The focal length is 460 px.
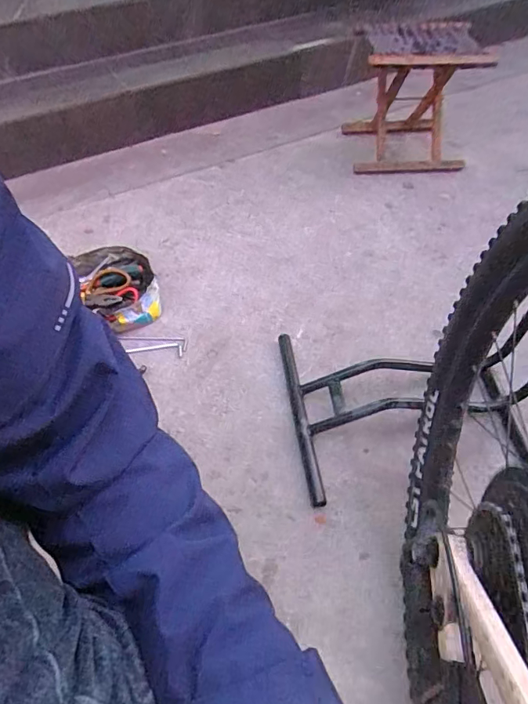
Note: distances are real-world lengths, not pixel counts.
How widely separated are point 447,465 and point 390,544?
0.162 meters

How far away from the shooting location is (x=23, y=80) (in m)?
1.455

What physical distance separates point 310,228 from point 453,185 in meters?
0.363

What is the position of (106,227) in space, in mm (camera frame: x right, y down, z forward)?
(-406, -321, 1199)

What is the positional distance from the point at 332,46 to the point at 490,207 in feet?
2.305

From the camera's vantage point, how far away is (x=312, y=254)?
1083mm

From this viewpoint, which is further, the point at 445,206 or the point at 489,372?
the point at 445,206

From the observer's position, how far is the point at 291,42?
1.390 meters

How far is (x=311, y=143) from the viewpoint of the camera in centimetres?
137.2

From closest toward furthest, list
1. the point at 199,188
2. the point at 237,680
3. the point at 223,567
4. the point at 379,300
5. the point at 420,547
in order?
the point at 237,680, the point at 223,567, the point at 420,547, the point at 379,300, the point at 199,188

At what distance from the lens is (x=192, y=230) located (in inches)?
46.32

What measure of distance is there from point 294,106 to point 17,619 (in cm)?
151.5

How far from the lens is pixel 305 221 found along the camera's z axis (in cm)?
115.1

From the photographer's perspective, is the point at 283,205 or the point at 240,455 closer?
the point at 240,455

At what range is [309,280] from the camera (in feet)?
3.401

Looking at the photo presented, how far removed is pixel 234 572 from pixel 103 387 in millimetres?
143

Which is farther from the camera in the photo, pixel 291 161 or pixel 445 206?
pixel 291 161

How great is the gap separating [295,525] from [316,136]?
3.656 feet

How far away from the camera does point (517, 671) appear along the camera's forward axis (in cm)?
26.9

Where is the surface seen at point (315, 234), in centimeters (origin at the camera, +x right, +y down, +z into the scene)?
(12.4, -28.3, 112.1)

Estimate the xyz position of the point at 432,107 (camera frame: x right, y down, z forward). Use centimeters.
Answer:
(42.6, -62.1, 117.6)

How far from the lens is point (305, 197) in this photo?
3.965ft

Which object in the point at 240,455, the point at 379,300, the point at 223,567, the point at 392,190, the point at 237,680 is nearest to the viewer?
the point at 237,680
